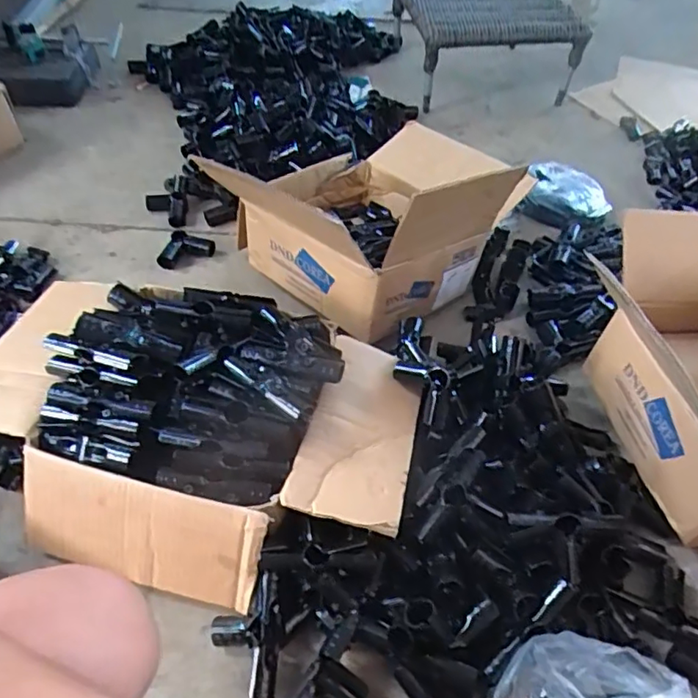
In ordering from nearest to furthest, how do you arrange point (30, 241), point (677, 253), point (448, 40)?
point (677, 253) < point (30, 241) < point (448, 40)

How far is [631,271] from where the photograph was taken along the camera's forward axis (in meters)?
0.87

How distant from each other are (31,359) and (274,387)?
33.6cm

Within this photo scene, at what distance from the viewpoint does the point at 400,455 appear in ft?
2.40

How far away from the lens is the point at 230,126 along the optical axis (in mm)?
1328

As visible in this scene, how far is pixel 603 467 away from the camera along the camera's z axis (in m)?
0.74

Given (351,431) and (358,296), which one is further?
(358,296)

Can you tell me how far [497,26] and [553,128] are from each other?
0.29 metres

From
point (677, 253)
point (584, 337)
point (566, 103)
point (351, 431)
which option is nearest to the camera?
point (351, 431)

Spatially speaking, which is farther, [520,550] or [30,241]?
[30,241]

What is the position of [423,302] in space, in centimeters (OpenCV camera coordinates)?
(12.0, -7.5, 95.3)

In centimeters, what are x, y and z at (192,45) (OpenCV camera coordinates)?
(-44.2, -85.8, 165.8)

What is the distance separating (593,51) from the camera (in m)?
2.08

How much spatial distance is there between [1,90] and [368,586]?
132.7 centimetres

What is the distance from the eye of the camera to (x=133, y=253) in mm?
1115

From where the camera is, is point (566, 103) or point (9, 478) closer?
point (9, 478)

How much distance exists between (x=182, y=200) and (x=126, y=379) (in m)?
0.61

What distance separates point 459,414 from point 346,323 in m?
0.28

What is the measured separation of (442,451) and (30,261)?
0.81 metres

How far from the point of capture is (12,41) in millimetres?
1567

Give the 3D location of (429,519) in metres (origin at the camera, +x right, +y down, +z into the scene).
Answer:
(0.094, 0.200, 0.691)

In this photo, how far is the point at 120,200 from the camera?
4.036ft

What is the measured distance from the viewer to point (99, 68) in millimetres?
1822
